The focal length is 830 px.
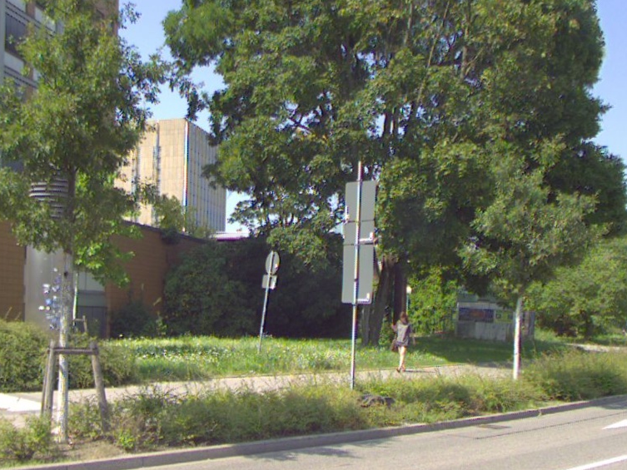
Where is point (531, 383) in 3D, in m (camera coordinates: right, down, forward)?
(4.59, 3.09, 18.61)

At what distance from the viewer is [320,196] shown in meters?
29.3

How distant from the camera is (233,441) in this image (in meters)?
9.82

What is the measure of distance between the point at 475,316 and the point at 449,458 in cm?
3431

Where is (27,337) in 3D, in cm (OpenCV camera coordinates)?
(-532, 180, 1472)

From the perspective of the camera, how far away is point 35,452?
328 inches

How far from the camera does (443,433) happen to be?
1250cm

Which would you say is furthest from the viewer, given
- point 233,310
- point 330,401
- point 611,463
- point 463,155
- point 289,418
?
point 233,310

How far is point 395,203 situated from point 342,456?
17.8m

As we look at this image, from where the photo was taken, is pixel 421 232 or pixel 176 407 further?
pixel 421 232

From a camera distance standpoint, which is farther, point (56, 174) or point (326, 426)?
point (326, 426)

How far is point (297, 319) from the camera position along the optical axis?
4164 cm

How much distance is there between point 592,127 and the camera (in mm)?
28903

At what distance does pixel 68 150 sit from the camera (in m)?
8.79

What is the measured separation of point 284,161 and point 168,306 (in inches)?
347

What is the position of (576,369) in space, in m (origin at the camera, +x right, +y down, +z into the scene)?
(5.79, 2.96, 19.67)

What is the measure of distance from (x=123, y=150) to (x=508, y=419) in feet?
27.5

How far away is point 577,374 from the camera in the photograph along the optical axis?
1912 centimetres

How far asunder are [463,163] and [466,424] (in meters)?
12.3

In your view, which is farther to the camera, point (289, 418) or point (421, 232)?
point (421, 232)

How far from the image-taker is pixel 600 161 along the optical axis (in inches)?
1232

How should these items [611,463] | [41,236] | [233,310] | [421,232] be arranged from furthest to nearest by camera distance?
1. [233,310]
2. [421,232]
3. [611,463]
4. [41,236]

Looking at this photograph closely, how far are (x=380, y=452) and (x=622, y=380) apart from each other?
40.1 feet
